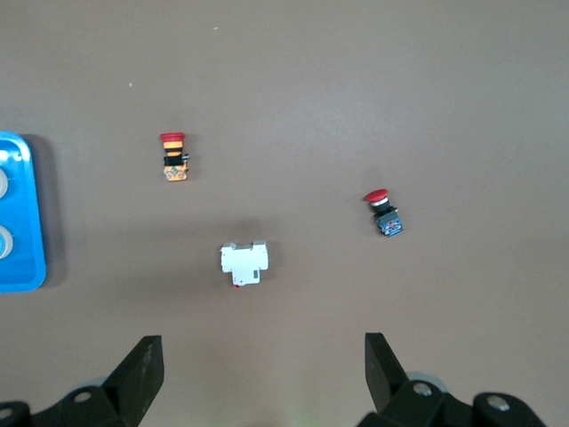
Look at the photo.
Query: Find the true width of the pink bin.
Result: Not found.
